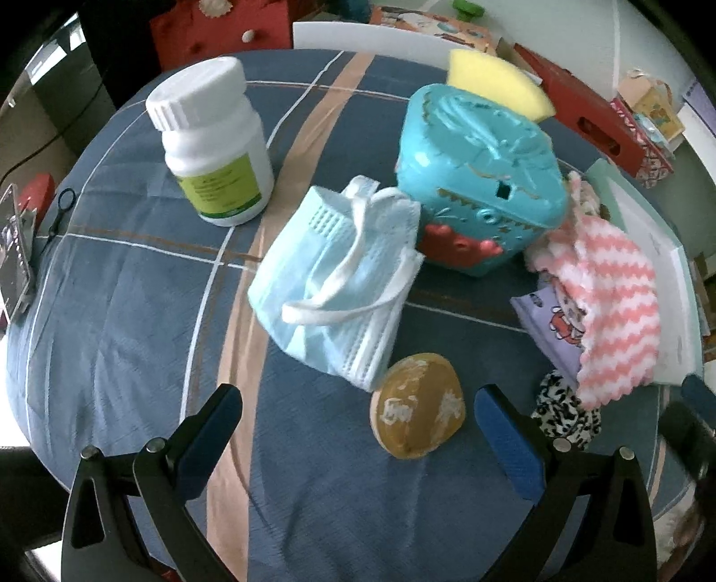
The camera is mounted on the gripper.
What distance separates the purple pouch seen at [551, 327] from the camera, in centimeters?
12.0 cm
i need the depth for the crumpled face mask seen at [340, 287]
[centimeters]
10.2 cm
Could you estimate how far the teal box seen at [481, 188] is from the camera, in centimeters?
8.9 cm
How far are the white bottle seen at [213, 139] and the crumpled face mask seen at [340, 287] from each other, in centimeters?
9.6 cm
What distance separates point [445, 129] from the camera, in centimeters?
9.2 cm
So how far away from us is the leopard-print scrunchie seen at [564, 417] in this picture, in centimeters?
11.2 cm
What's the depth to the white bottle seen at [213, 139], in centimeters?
10.0 cm
